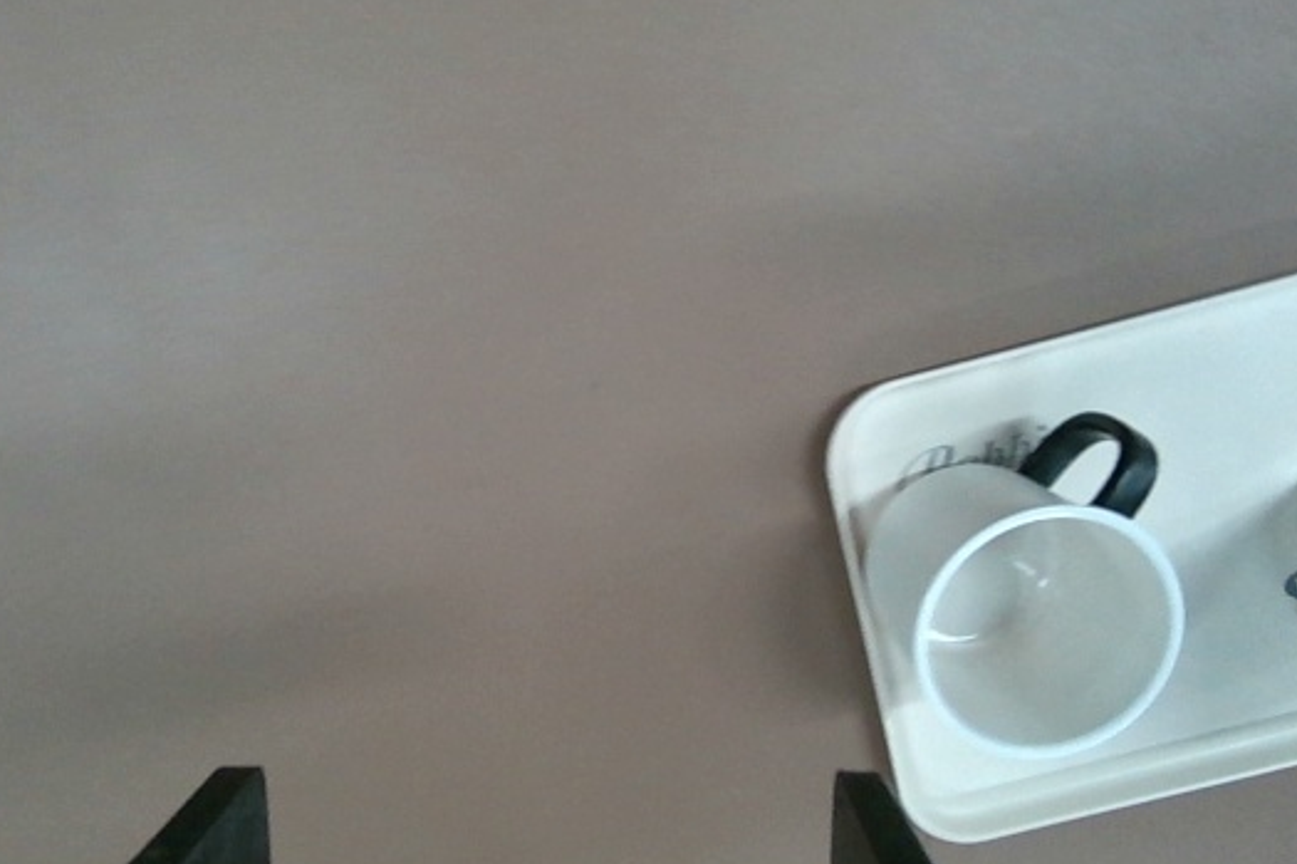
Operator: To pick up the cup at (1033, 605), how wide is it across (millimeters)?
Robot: I'd put it at 93 mm.
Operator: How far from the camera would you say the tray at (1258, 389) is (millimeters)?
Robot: Maybe 402 mm.
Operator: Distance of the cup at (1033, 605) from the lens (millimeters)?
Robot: 421 mm or so.
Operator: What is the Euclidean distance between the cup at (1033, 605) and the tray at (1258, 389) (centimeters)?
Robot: 13.0 cm
